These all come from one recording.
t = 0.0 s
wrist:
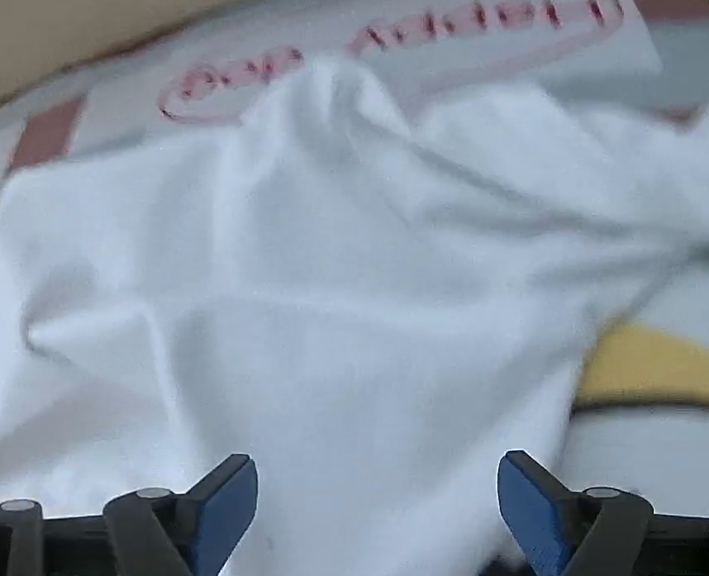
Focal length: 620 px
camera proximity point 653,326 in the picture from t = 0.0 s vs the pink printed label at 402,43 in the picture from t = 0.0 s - Point 653,326 in the picture from t = 0.0 s.
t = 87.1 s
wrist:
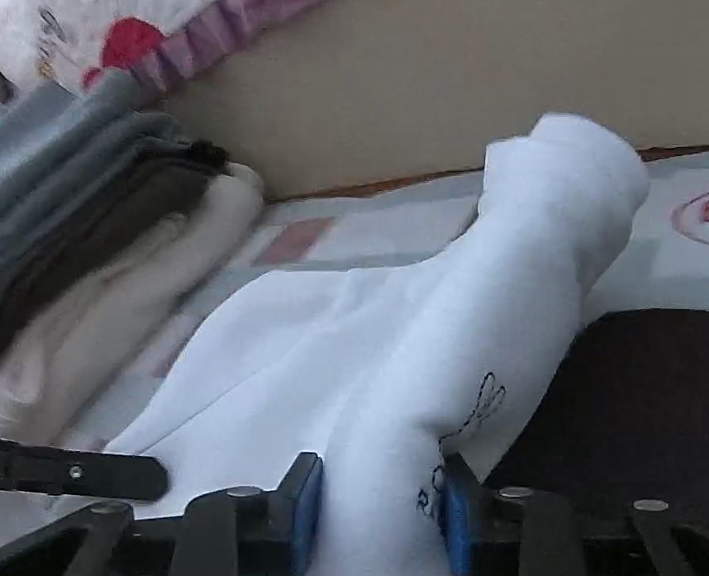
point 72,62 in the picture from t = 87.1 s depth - 651 mm.
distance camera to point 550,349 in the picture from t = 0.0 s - 199 mm.
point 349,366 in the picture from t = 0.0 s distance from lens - 207 mm.
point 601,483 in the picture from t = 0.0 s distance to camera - 181 mm.
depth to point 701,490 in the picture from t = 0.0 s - 168 mm.
